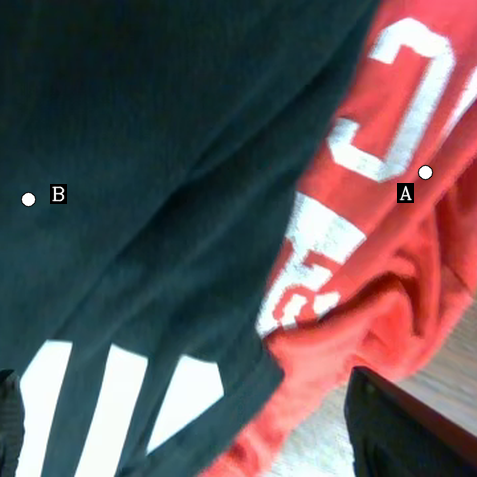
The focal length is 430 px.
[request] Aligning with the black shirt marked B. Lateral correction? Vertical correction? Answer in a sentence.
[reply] Move the gripper 50 millimeters left and 24 millimeters up.
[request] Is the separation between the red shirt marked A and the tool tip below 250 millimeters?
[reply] Yes
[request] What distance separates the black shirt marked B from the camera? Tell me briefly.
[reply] Roughly 136 millimeters.
